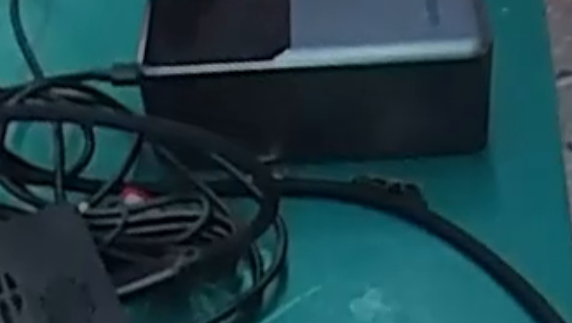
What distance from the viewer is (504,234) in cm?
39.1

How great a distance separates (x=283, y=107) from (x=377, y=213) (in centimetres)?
5.3

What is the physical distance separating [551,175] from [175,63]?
0.140 meters

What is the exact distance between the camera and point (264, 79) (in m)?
0.408

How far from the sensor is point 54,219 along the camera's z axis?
1.177 ft

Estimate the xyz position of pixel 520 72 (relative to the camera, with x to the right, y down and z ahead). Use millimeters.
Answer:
(84, -32, 396)

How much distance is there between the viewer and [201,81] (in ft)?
1.344

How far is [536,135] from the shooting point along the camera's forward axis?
39.8cm

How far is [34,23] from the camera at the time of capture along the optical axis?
0.562 metres

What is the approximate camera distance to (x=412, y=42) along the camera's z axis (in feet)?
1.319

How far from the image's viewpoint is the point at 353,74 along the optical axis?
406mm

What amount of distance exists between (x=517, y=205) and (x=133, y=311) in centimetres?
13.9

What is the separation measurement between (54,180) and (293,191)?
8.6cm

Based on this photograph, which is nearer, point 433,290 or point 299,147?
point 433,290

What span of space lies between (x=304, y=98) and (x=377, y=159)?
3.9 centimetres

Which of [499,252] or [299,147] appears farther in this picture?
[299,147]

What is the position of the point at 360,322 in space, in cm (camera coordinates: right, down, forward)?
(2.5, 5.4, 37.4)

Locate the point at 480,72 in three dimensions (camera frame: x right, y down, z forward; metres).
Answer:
(0.070, -0.032, 0.401)

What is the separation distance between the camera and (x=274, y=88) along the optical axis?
0.412 m

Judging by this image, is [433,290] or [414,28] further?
[414,28]

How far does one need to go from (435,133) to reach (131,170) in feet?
0.378
